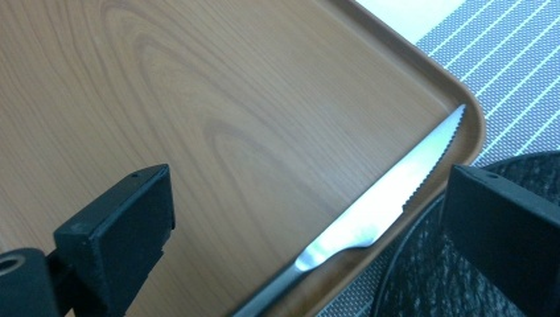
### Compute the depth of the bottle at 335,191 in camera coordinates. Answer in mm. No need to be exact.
not found

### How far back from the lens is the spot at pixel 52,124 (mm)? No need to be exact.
approx. 186 millimetres

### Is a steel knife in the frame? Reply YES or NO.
YES

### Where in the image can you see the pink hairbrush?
not in frame

